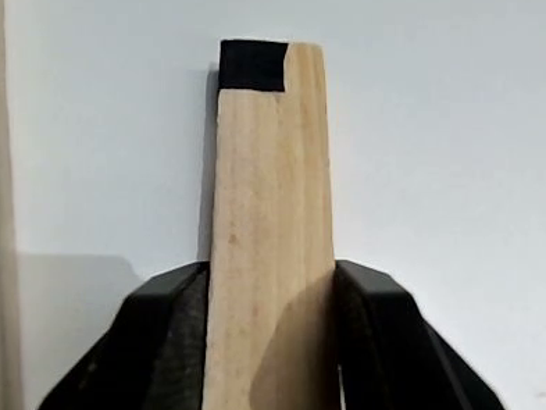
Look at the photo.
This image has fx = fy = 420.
1. Please tell me the depth of the point at (184, 374) as seen from the camera. Give it in centimetres. Tell me briefly.
The depth is 7.3 cm.
2. i need the depth for the short crossbar @ (266, 156)
Give it in centimetres. Tell me briefly.
10.4 cm.
3. Depth reading at the point at (328, 300)? Give it in centimetres. Tell me briefly.
Looks like 9.2 cm.
4. From where this photo was taken, how far away is the point at (54, 199)? Give it in centimetres. Tell me briefly.
Approximately 11.2 cm.
